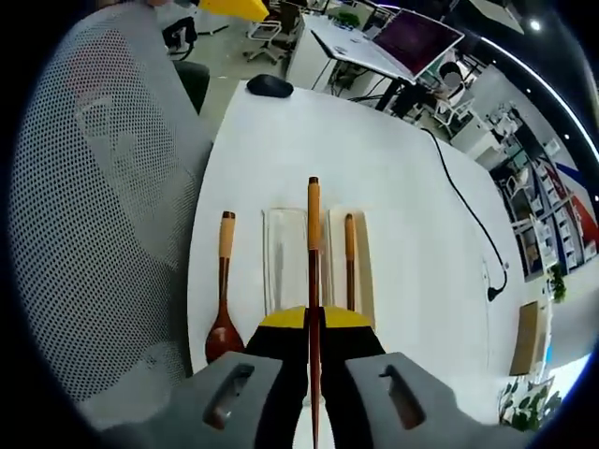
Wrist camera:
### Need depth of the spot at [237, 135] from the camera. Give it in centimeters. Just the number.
28.1

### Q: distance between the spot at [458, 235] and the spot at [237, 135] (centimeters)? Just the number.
48.8

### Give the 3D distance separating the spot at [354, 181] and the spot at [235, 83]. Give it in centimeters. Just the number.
207.6

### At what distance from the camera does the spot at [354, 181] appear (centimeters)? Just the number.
31.0

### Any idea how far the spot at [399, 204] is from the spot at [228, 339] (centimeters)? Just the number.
32.2

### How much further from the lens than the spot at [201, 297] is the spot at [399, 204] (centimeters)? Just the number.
15.1

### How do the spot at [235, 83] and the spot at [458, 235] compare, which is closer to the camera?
spot at [458, 235]

